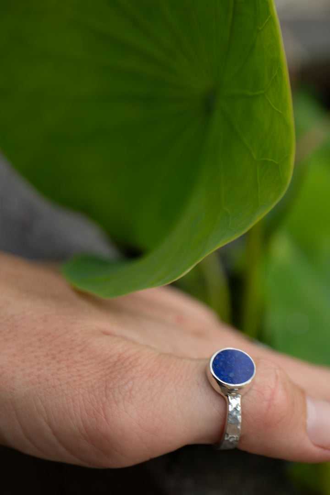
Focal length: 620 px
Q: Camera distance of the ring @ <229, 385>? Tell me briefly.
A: Roughly 5.7 inches from the viewpoint.
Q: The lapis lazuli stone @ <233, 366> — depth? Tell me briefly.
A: 5.8 inches or so.
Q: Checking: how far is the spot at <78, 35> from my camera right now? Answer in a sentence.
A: It's 7.0 inches away.
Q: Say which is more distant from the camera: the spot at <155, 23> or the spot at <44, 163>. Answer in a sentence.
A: My answer is the spot at <44, 163>.
